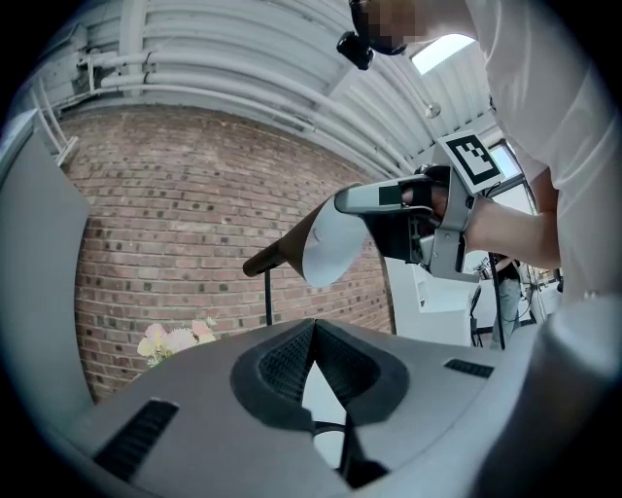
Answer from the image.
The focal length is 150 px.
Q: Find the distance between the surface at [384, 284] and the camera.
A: 133.0 cm.
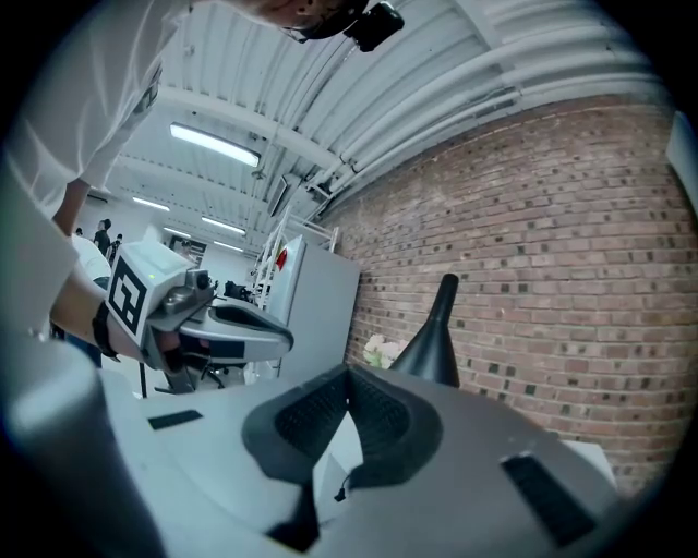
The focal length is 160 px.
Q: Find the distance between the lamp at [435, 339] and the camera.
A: 28.1 cm.
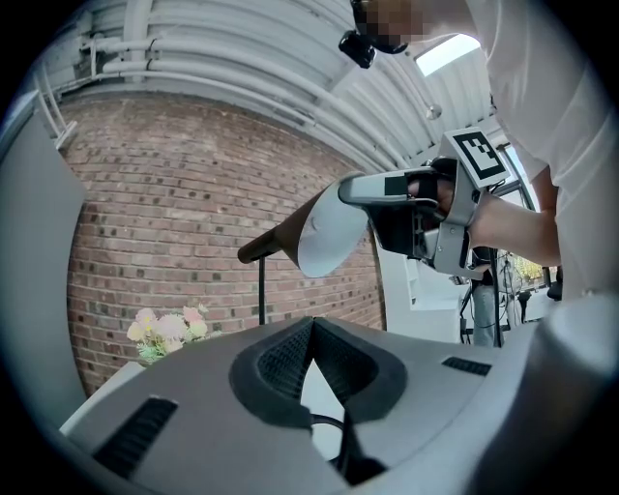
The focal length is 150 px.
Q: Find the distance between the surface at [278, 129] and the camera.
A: 113.5 cm.
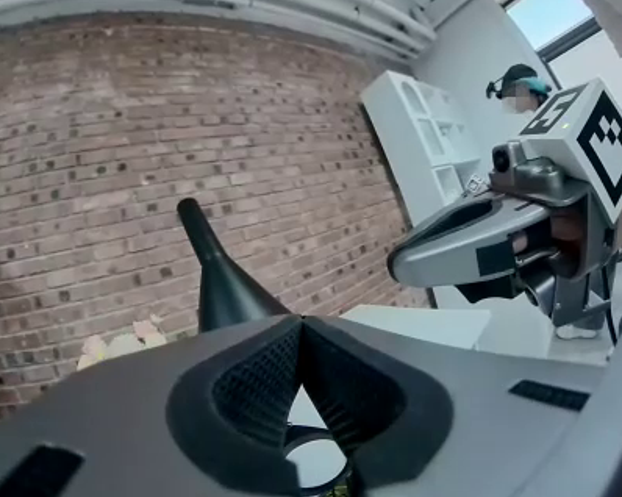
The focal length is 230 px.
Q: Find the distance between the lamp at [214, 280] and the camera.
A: 33.6 cm.
